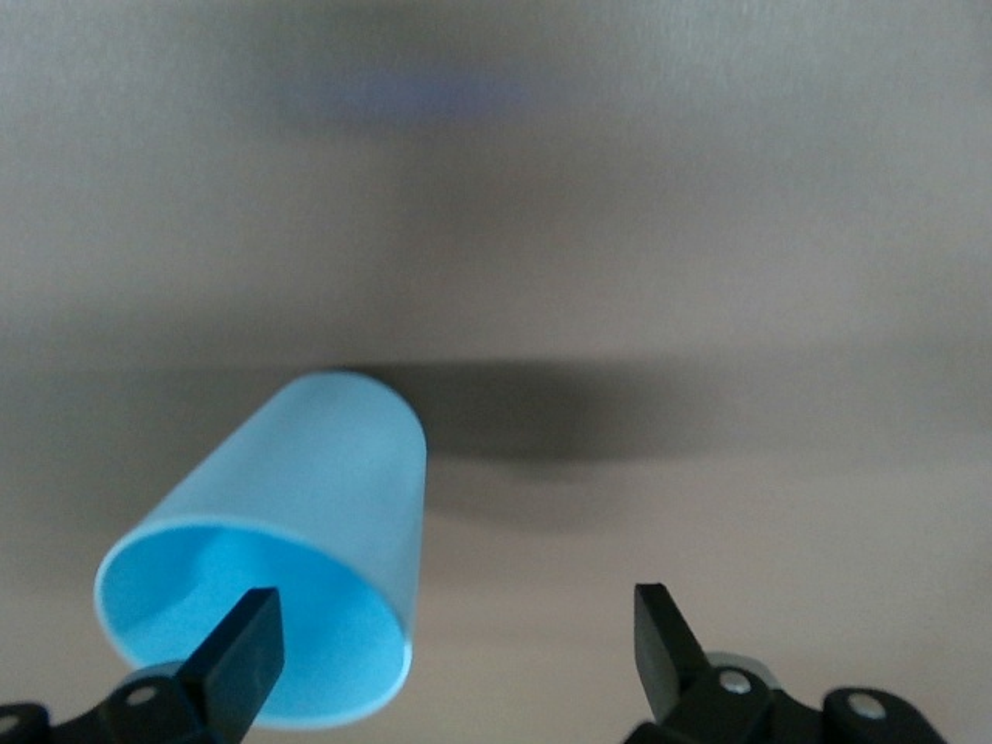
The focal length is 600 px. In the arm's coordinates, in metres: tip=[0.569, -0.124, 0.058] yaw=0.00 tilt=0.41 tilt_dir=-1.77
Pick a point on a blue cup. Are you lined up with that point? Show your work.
Blue cup: pixel (304, 507)
Going straight down, the gripper lands at: (481, 461)
Gap right in the image ≈ -0.035 m
Gap up in the image ≈ 0.034 m (as if seen from straight overhead; perspective puts the point's pixel below the landing spot)
Image right, in the arm's axes = (cos(yaw), sin(yaw)) = (cos(0.00), sin(0.00)) = (1.000, 0.000)
Image up, in the arm's axes = (-sin(yaw), cos(yaw)) = (0.000, 1.000)
Move = gap right × image right + gap up × image up = -0.035 × (1.000, 0.000) + 0.034 × (0.000, 1.000) = (-0.035, 0.034) m
Goal = tip + move = (0.569, -0.124) + (-0.035, 0.034) = (0.534, -0.090) m
Distance to move = √((-0.035)² + 0.034²) = 0.049 m
Lined up (within 0.02 m)? 0.049 ≥ 0.02, so no
